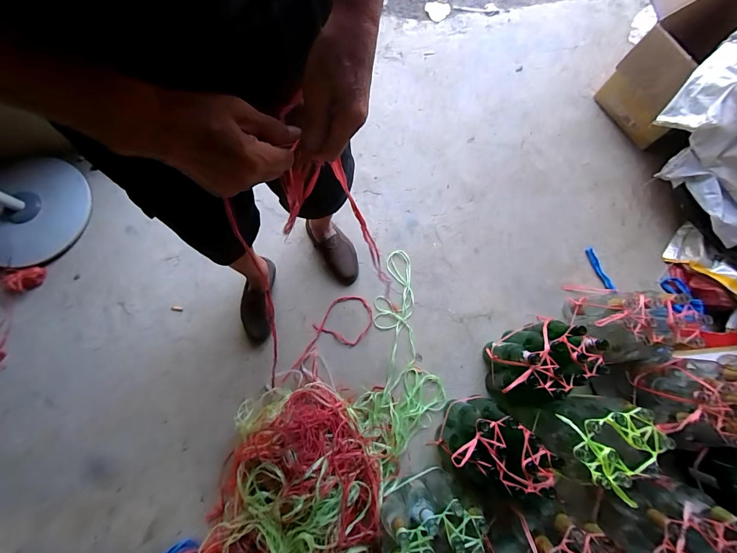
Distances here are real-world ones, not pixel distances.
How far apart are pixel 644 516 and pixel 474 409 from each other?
0.51m

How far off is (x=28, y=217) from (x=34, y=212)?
2.6 cm

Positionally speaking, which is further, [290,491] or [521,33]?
[521,33]

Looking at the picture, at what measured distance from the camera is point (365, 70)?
317 mm

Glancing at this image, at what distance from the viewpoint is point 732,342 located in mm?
1180

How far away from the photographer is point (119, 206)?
4.131ft

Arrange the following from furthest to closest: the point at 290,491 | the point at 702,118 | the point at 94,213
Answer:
the point at 94,213 → the point at 702,118 → the point at 290,491

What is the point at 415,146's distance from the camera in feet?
4.37

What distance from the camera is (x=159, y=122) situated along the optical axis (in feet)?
0.90

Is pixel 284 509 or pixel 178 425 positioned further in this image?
pixel 178 425

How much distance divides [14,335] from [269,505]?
108.1 cm

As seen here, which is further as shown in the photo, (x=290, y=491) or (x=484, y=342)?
(x=484, y=342)

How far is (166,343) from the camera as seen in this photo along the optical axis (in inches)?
46.24

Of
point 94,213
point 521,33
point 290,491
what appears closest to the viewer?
point 290,491

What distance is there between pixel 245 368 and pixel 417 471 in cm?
65.6

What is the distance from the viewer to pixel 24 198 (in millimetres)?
1230

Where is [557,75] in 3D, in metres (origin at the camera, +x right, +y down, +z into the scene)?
(0.830, -0.882, 1.482)

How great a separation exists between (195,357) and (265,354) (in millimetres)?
257

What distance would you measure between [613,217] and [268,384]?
1.42 m

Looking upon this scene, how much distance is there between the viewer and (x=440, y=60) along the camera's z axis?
57.61 inches

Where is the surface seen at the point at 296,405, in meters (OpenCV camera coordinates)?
(-0.219, 0.389, 1.021)

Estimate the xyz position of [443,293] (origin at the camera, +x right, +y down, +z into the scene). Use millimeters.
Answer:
(262, 59, 1186)

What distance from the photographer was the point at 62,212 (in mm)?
1255
